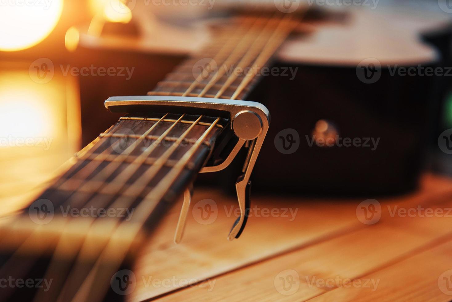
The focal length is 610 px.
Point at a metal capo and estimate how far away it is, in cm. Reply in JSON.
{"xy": [240, 125], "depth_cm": 25.4}
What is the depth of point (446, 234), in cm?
36.6
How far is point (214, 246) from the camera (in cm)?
34.7
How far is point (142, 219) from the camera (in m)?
0.19
